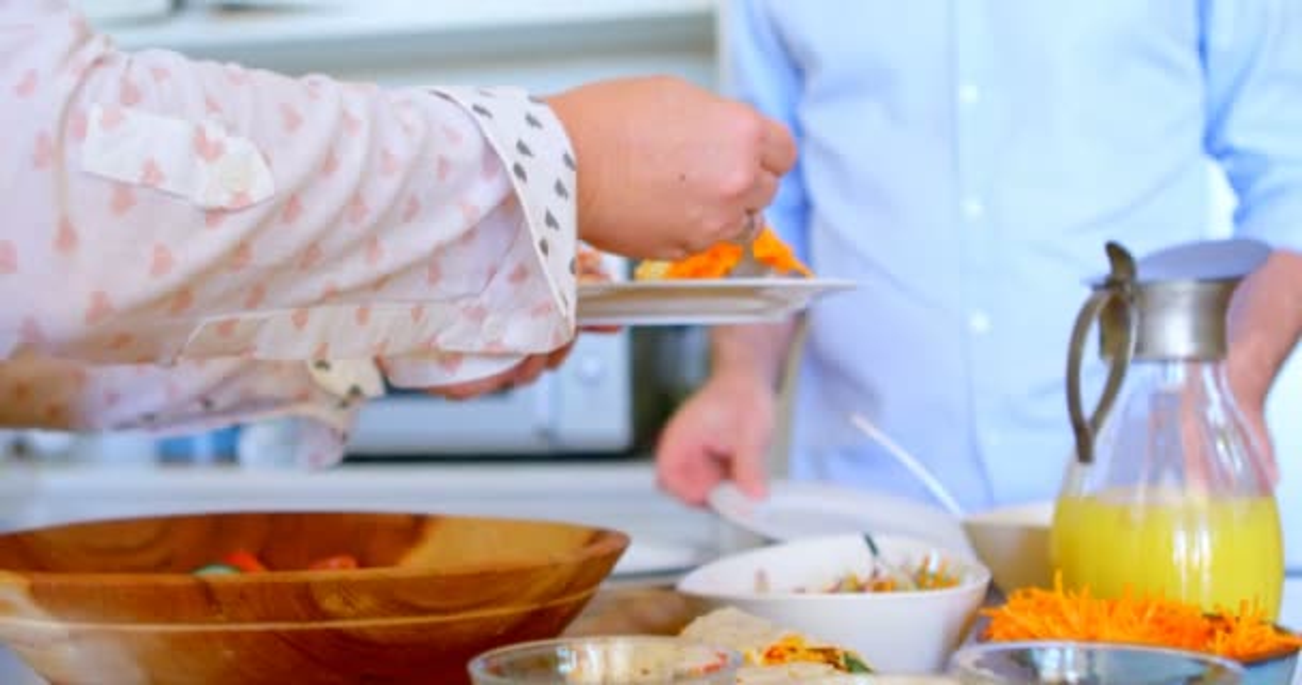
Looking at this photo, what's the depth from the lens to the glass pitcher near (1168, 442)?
1.46 meters
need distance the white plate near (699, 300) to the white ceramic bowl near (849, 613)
0.31 meters
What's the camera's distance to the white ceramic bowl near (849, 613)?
1.33 meters
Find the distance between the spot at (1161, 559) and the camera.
1.43 meters
